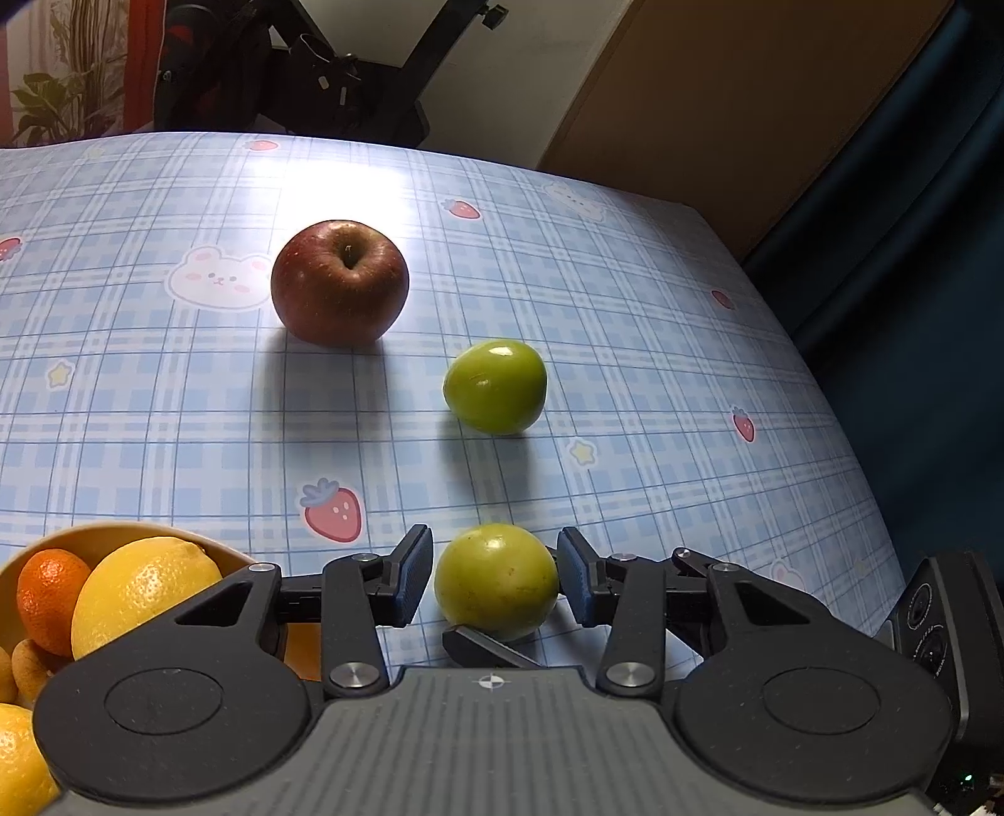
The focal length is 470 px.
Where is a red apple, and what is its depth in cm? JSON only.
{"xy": [339, 276], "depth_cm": 18.5}
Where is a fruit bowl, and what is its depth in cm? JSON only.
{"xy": [301, 649], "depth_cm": 13.7}
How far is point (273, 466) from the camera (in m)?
0.188
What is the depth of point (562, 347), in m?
0.292
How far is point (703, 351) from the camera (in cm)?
35.6
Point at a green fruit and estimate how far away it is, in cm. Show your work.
Location: (496, 383)
Endpoints: (443, 386), (546, 386)
Apparent size = 546 - 443 = 103 px
Real size ~ 4.8 cm
Distance from the camera = focal length * real size / apparent size = 470 * 4.8 / 103 = 21.9 cm
